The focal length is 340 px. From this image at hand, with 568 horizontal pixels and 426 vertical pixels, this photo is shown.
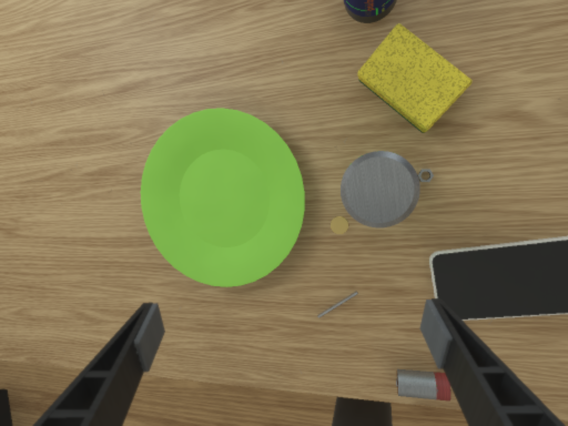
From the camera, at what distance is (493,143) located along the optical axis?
0.328m

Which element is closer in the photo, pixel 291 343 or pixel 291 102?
pixel 291 102

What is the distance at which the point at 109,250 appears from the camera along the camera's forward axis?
46.0 cm

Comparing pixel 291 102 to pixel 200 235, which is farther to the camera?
pixel 200 235

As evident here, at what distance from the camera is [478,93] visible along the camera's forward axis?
327mm

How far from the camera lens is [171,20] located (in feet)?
1.314

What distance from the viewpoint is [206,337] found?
1.427 ft

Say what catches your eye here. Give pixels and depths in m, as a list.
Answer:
- battery [423, 385]: 0.346 m
- phone [504, 279]: 0.331 m
- coin [340, 225]: 0.373 m
- can [379, 189]: 0.231 m
- nut [430, 175]: 0.339 m
- sponge [413, 78]: 0.317 m

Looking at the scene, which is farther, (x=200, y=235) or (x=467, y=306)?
(x=200, y=235)

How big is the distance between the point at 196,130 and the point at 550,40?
356mm

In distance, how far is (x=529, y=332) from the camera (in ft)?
1.108

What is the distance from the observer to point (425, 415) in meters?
1.020

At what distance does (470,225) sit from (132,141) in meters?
0.403

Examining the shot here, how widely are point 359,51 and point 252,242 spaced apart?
0.773 feet

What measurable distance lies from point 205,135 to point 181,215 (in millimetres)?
103

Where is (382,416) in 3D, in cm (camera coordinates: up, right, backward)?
(-29.5, 14.2, -49.5)

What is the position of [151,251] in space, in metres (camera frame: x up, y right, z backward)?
(-0.050, -0.172, -0.443)

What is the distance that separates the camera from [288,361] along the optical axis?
0.409 meters
